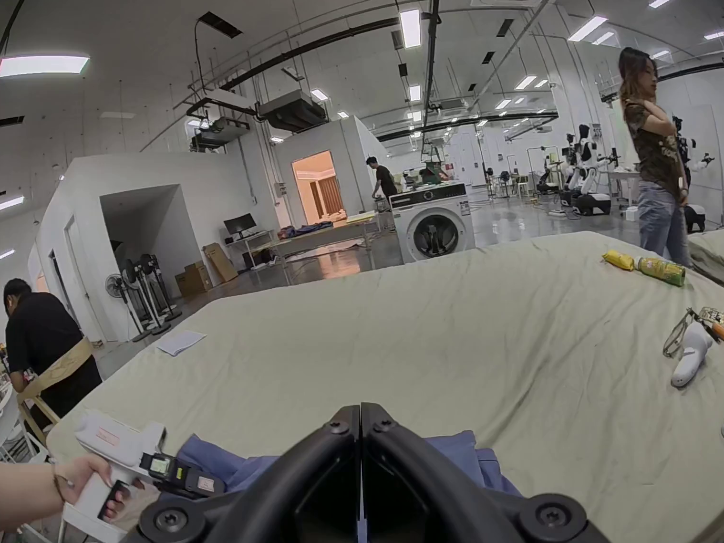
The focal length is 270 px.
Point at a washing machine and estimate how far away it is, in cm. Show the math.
Position in the image: (432, 216)
Endpoints: (396, 228), (470, 212)
Apparent size = √((470 - 396)² + (228 - 212)²) = 76 px
True size ≈ 58.6 cm
Distance from the camera = focal length × true size / apparent size = 270 × 58.6 / 76 = 208.2 cm
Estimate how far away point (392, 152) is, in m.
7.513
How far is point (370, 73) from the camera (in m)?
7.014
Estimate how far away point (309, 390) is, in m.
0.498
